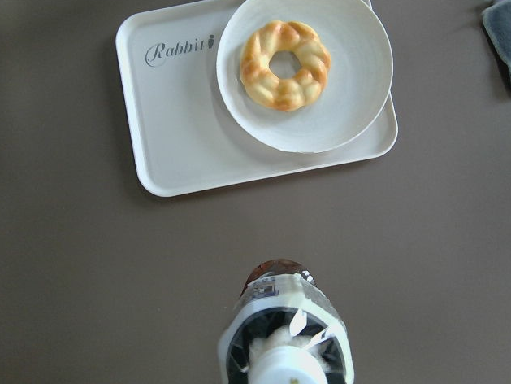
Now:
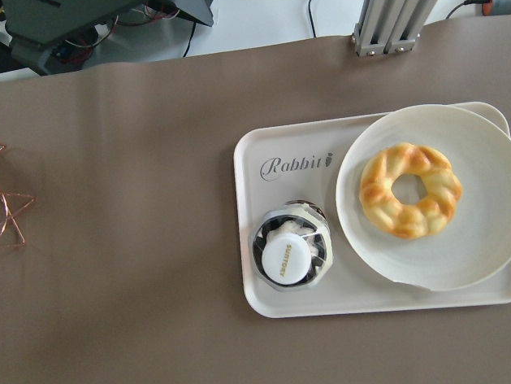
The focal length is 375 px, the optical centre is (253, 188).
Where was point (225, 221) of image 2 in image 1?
[113, 111]
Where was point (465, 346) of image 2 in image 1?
[345, 200]
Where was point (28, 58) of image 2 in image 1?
out of view
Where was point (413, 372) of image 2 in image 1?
[301, 229]
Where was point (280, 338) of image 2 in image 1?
[177, 215]
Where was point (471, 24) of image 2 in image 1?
out of view
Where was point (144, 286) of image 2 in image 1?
[34, 184]
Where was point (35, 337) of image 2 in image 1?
out of view
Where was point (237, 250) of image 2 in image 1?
[128, 137]
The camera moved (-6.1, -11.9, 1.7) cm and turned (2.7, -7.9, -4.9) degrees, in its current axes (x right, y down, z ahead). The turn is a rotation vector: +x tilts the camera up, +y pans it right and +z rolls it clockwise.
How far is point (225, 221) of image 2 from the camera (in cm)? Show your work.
Same point in image 1: (113, 111)
Lens distortion: small
Without the rotation = (113, 111) rotated by (-2.7, 7.9, 4.9) degrees = (176, 123)
Parallax in y = 123 - 221 = -98 px
Pixels from centre = 123 - 188 = -65 px
Depth = (focal length * move down - pixels from centre * move ahead) / parallax = (375 * (-11.9) - (-65) * 1.7) / (-98) = (-4462.5 - (-110.5)) / (-98) = -4352 / (-98) = 44.4 cm
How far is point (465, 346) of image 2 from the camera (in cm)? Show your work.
Same point in image 1: (345, 200)
Lens distortion: small
Without the rotation = (345, 200) rotated by (-2.7, 7.9, 4.9) degrees = (400, 229)
Parallax in y = 229 - 346 = -117 px
Pixels from centre = 229 - 188 = 41 px
Depth = (focal length * move down - pixels from centre * move ahead) / parallax = (375 * (-11.9) - 41 * 1.7) / (-117) = (-4462.5 - 69.7) / (-117) = -4532.2 / (-117) = 38.7 cm
